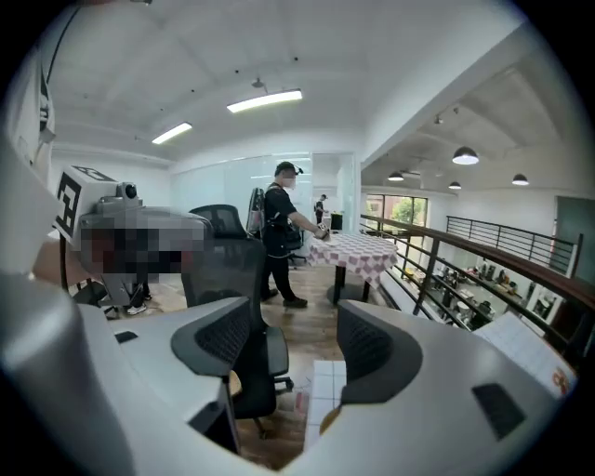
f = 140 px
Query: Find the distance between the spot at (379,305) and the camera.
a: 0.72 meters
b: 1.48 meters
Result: b
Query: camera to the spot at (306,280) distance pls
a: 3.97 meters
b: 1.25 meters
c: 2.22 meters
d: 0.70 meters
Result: c
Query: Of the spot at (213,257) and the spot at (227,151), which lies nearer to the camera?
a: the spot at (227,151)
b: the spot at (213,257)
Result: b
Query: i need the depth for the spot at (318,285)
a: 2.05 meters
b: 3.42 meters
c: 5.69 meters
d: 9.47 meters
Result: a
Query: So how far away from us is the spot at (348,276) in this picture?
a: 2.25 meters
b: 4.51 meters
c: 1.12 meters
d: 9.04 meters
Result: a
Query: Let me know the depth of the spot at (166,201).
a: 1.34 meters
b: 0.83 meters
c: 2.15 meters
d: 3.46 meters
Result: d
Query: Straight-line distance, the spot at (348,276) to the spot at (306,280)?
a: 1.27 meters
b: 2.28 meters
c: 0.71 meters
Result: c
